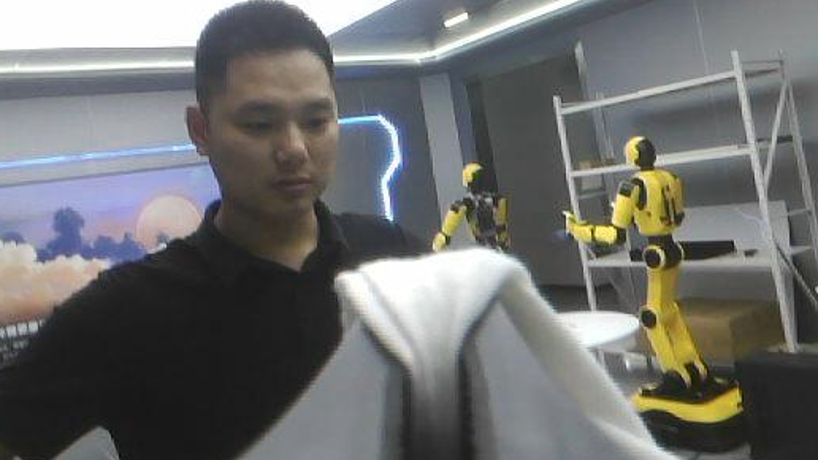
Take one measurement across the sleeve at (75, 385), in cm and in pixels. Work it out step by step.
Real size ≈ 12.1 cm
Edges: (31, 341), (103, 413)
Apparent size = √((103 − 31)² + (413 − 341)²) = 102 px
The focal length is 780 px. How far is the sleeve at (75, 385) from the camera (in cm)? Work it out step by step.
Depth = focal length × real size / apparent size = 780 × 12.1 / 102 = 92.5 cm
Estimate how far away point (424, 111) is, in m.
7.515
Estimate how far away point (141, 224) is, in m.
5.809
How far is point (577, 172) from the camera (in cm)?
572.7
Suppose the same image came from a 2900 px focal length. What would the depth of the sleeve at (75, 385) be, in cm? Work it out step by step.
Depth = focal length × real size / apparent size = 2900 × 12.1 / 102 = 344.0 cm
